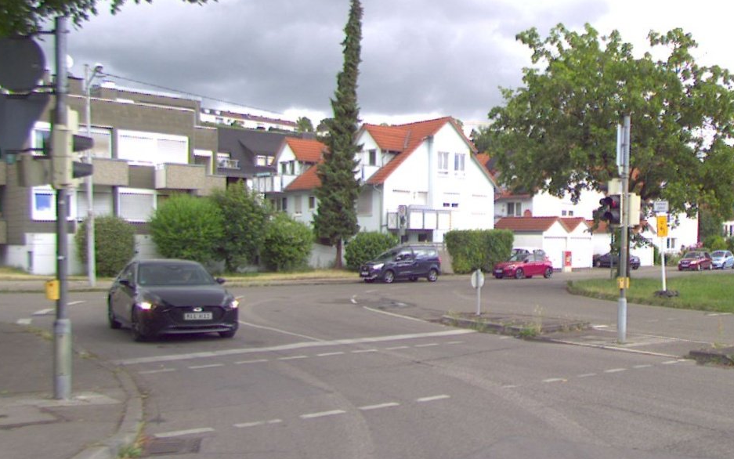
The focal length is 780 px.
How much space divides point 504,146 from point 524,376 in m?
18.8

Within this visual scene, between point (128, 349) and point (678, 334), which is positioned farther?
point (678, 334)

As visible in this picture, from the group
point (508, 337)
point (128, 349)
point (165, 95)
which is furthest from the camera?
point (165, 95)

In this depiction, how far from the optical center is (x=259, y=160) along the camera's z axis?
265 feet

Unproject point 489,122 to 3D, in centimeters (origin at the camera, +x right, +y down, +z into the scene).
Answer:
(463, -388, 2903)

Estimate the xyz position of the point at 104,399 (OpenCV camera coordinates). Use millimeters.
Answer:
(-2733, 1736, 8691)

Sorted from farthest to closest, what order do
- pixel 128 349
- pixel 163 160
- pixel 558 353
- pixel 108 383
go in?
pixel 163 160 > pixel 128 349 > pixel 558 353 > pixel 108 383

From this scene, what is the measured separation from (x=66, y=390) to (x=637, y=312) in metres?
14.6

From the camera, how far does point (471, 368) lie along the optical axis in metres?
10.8

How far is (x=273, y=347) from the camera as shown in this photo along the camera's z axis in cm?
1370

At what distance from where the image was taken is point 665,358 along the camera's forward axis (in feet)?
38.5

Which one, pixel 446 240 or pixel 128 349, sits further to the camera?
pixel 446 240

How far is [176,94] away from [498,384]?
44.3 m

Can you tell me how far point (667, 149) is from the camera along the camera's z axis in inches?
1238

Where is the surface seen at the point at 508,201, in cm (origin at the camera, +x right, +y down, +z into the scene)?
(1224, -234, 6621)

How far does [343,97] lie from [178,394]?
36.1 meters

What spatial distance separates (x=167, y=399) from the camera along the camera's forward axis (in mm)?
8842

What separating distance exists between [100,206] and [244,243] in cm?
716

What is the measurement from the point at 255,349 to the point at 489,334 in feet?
15.5

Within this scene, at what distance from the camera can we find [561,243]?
5747 cm

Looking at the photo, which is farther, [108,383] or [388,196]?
[388,196]

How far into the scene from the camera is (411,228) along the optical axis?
52.4 meters

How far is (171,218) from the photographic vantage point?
37.5 meters
